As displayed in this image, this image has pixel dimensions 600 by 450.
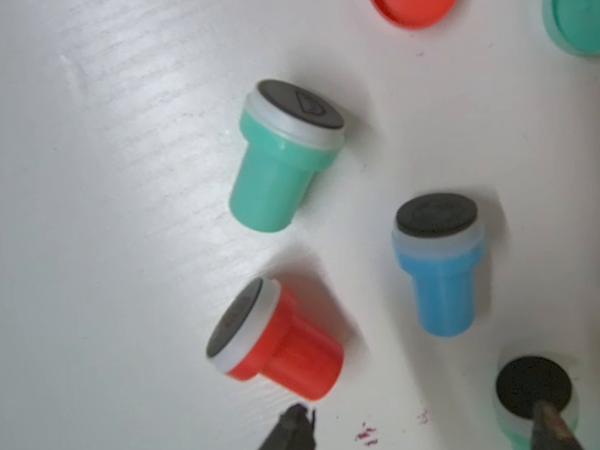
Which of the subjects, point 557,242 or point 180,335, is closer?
point 557,242

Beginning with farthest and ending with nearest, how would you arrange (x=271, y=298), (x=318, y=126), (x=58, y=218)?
(x=58, y=218), (x=271, y=298), (x=318, y=126)

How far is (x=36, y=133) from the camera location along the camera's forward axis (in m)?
0.144

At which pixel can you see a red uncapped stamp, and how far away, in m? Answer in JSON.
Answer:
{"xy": [282, 339], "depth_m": 0.127}

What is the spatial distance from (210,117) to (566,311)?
12.7 cm

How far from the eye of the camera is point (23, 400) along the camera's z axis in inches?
6.64

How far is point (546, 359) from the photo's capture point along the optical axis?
0.128m

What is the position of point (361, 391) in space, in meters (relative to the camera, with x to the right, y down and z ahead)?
(0.022, 0.052, 0.151)

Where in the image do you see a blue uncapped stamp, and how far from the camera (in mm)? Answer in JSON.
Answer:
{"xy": [438, 276], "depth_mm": 115}

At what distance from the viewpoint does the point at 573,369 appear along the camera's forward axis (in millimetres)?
136

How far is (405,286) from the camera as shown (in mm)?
138

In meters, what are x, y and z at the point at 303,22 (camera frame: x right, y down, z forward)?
(0.002, -0.053, 0.123)

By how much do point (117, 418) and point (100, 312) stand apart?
0.035m

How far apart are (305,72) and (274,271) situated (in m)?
0.058

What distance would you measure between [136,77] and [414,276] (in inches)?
3.67

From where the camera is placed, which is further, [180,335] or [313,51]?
[180,335]

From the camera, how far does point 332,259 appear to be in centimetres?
14.0

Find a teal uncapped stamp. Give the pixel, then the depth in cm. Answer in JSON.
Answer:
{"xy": [531, 383], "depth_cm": 12.5}

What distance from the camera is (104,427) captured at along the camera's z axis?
0.168 m

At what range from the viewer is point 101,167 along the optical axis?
144mm
